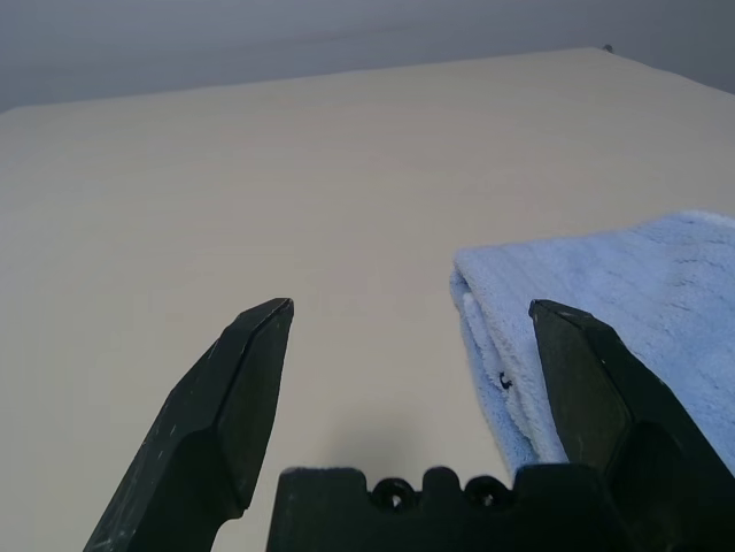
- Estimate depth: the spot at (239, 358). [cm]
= 9.0
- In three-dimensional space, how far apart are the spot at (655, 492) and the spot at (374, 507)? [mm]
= 47
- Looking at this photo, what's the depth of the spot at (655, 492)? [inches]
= 2.9
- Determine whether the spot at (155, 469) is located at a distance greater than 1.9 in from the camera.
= yes
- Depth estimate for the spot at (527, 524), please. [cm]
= 5.8
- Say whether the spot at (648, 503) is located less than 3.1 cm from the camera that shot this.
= no
